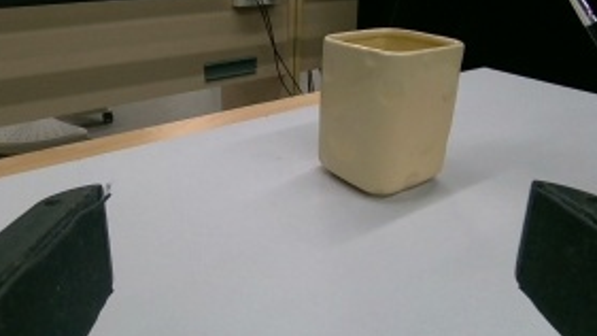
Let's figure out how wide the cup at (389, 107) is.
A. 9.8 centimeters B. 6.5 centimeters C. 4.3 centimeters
A

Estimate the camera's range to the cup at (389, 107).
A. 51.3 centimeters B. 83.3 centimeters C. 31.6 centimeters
C

